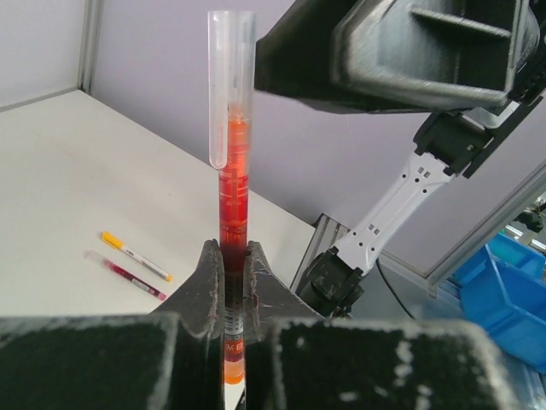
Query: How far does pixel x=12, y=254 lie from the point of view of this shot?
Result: 19.9in.
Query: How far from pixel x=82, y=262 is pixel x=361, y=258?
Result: 16.8in.
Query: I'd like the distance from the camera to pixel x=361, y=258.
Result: 21.6in.
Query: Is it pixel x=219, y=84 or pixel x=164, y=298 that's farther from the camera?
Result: Pixel x=164, y=298.
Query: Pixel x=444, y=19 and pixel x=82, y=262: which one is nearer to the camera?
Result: Pixel x=444, y=19.
